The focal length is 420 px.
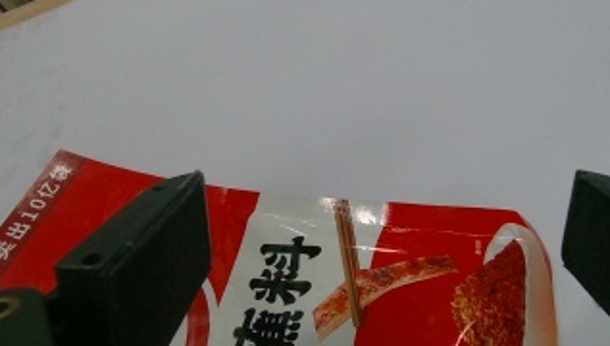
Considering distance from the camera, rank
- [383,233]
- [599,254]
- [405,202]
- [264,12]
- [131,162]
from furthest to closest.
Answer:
[264,12] → [131,162] → [405,202] → [383,233] → [599,254]

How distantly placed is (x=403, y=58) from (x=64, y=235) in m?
0.192

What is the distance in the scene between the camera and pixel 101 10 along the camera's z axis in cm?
34.0

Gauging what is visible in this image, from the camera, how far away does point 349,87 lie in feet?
0.758

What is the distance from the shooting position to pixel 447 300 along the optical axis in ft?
0.433

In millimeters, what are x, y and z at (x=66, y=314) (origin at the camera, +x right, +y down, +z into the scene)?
(-36, 21, 66)

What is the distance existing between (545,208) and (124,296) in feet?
0.524

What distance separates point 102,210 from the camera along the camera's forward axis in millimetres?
192

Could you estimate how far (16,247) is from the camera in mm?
181

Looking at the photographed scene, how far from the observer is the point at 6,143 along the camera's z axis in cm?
25.7

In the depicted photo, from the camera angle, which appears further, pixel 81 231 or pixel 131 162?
pixel 131 162

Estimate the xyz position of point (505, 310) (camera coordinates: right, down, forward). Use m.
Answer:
(0.064, 0.044, 0.128)

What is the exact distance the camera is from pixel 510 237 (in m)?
0.145

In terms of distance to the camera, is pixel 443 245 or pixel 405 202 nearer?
pixel 443 245

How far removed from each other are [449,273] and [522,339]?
0.095 ft

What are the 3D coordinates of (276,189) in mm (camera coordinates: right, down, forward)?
(-13, 8, 197)

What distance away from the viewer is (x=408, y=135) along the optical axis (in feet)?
0.660

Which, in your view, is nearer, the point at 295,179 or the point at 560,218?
the point at 560,218

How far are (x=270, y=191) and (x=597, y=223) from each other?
139mm

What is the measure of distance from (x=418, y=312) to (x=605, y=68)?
173 mm

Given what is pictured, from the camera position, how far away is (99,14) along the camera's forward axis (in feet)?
1.107

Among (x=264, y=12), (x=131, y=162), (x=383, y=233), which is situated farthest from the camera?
(x=264, y=12)

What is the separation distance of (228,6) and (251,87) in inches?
3.92
